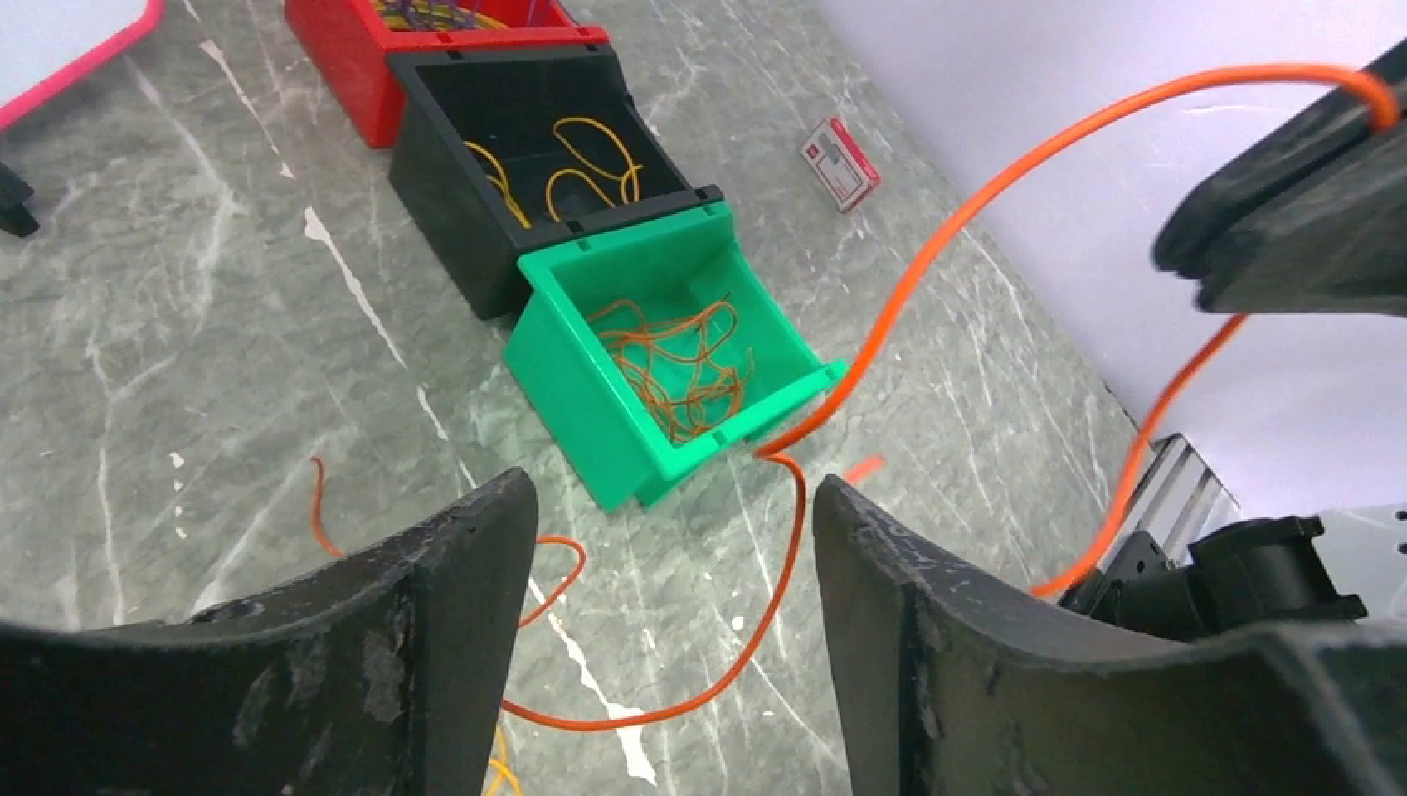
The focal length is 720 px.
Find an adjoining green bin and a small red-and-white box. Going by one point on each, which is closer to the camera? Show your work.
Adjoining green bin: at (666, 264), depth ~ 40.6 cm
Small red-and-white box: at (833, 153), depth ~ 59.8 cm
Comparison: 40.6 < 59.8
Answer: adjoining green bin
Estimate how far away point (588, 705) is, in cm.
31.9
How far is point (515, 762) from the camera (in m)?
0.29
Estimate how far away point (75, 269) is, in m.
0.30
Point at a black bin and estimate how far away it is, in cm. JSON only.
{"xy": [490, 98], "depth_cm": 38.7}
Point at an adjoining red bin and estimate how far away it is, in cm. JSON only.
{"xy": [349, 40], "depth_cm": 36.0}
